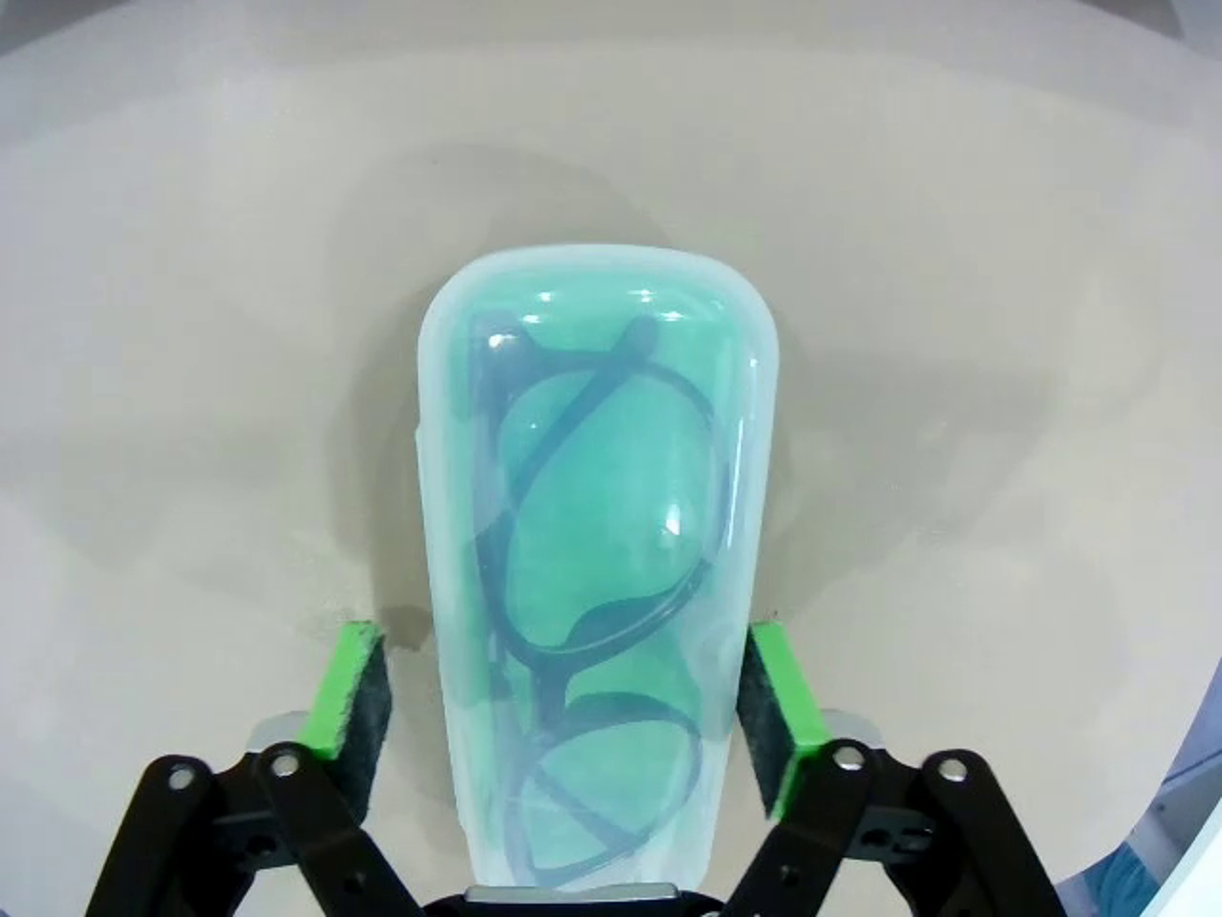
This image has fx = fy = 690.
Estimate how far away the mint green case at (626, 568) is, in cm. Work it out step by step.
Real size ~ 6.5 cm
Endpoints: (428, 568), (755, 568)
Size in the image = 755 - 428 = 327 px
Depth = focal length * real size / size in the image = 690 * 6.5 / 327 = 13.7 cm
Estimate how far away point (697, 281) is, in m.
0.12
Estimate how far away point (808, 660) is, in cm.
16.8
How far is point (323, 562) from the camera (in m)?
0.15
